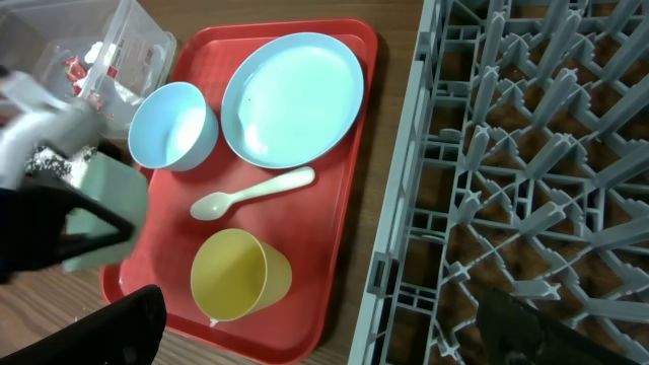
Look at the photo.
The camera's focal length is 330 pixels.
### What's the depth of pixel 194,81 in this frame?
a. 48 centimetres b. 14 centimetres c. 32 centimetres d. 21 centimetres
a. 48 centimetres

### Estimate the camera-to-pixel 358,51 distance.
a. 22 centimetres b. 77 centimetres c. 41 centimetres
c. 41 centimetres

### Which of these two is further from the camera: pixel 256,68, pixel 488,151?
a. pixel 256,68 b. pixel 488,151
a. pixel 256,68

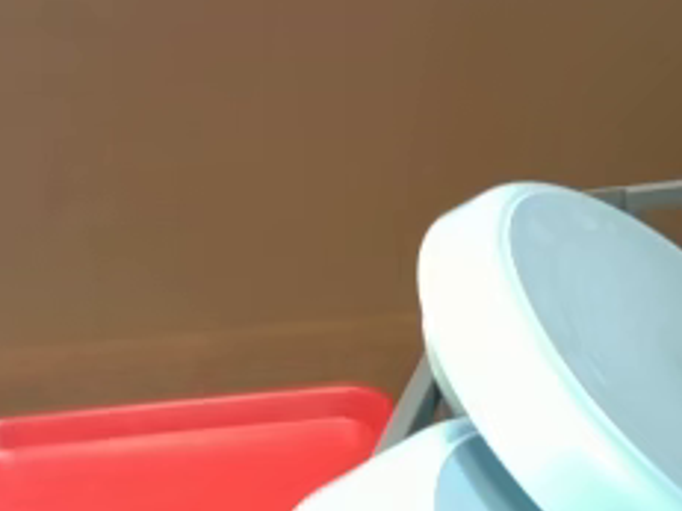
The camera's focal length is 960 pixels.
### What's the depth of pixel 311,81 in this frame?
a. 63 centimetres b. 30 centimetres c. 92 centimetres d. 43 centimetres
a. 63 centimetres

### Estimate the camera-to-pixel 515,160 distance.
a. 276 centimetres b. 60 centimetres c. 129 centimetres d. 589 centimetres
b. 60 centimetres

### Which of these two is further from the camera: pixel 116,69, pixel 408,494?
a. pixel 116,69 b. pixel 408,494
a. pixel 116,69

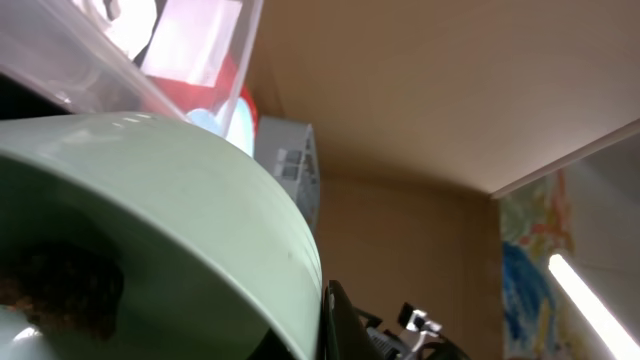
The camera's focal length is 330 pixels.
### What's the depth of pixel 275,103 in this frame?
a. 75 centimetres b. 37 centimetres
a. 75 centimetres

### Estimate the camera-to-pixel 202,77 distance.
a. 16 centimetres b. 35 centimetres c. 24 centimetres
c. 24 centimetres

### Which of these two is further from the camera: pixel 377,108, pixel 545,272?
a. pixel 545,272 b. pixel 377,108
a. pixel 545,272

